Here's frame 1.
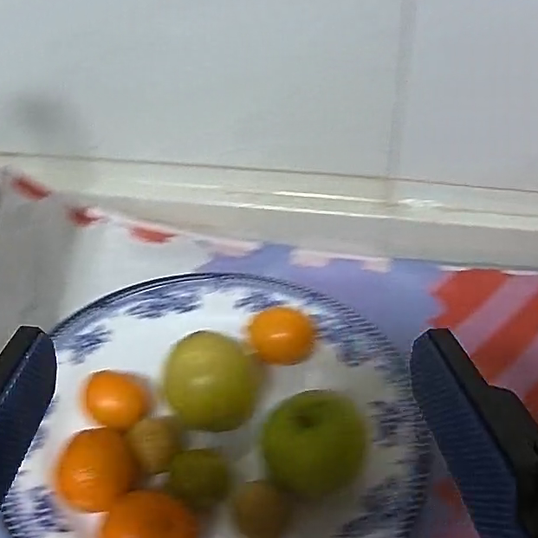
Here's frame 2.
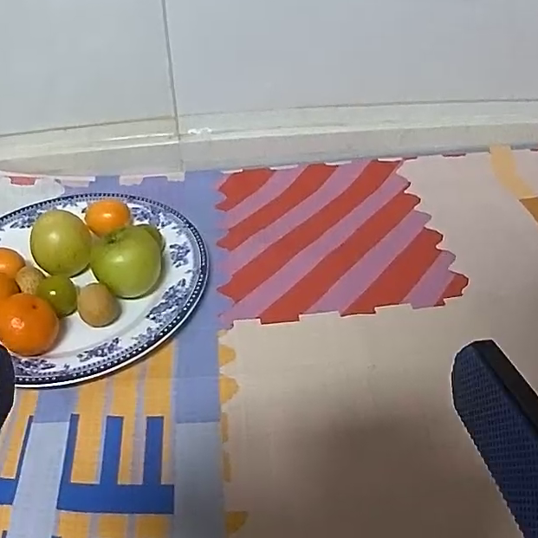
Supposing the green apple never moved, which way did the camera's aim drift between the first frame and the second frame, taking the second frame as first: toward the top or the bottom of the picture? the top
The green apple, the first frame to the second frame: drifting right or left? left
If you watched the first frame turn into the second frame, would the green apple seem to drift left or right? left
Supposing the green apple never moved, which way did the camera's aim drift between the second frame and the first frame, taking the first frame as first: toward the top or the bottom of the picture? the bottom
